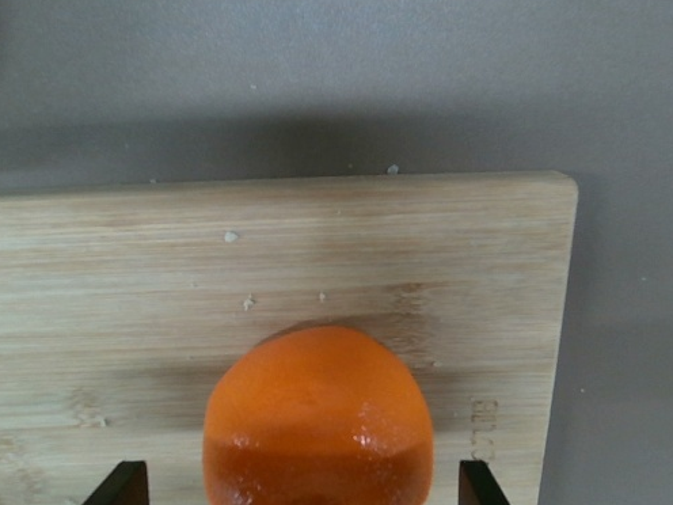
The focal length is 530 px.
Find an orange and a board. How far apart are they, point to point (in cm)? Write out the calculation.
Orange: pixel (320, 429), depth ≈ 14.4 cm
Board: pixel (82, 318), depth ≈ 18.5 cm
Offset across the image ≈ 9.0 cm
Depth offset = 18.5 − 14.4 = 4.1 cm
Straight-line distance = √(offset across the image² + depth offset²) = √(9.0² + 4.1²) = 9.9 cm
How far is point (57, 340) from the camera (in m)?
0.19
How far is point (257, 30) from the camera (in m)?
0.17
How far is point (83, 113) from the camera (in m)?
0.17
